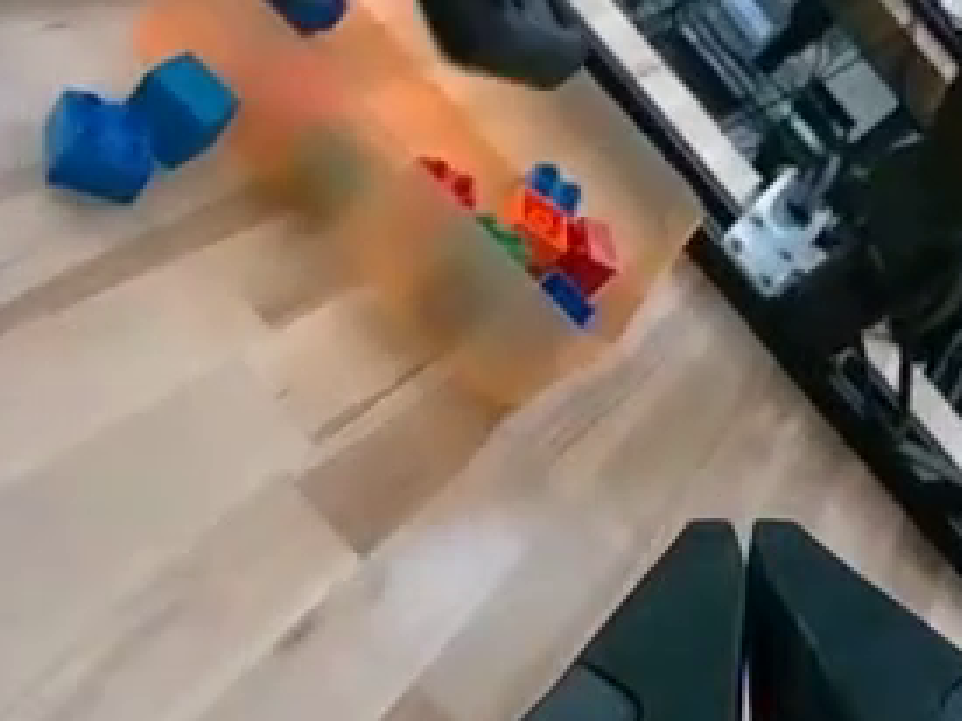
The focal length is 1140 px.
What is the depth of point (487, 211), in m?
0.603
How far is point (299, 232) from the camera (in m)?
0.490
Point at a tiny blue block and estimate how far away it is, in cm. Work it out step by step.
Location: (183, 103)
Opposite edges: (150, 139), (215, 75)
Size in pixels = sqrt((215 - 150)^2 + (139 - 75)^2) = 91 px
Physical size: about 3.7 cm
Depth = focal length * physical size / size in pixels = 1140 * 3.7 / 91 = 46.4 cm
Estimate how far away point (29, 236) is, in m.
0.392
